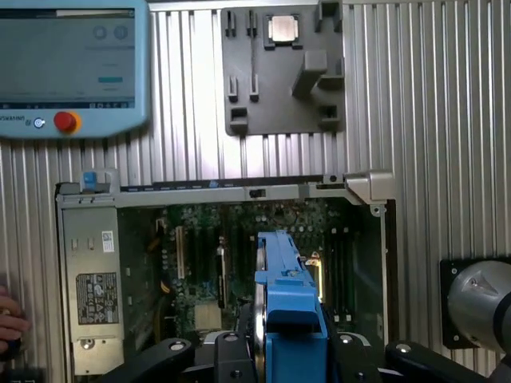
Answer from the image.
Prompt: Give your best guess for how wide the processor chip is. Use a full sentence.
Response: The width across the processor chip works out to 48 mm.

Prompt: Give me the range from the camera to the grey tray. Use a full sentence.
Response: From the viewpoint of this photo, the grey tray is 540 mm away.

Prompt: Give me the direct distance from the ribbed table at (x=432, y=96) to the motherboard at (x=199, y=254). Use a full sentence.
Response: Going straight from the ribbed table to the motherboard covers 492 mm.

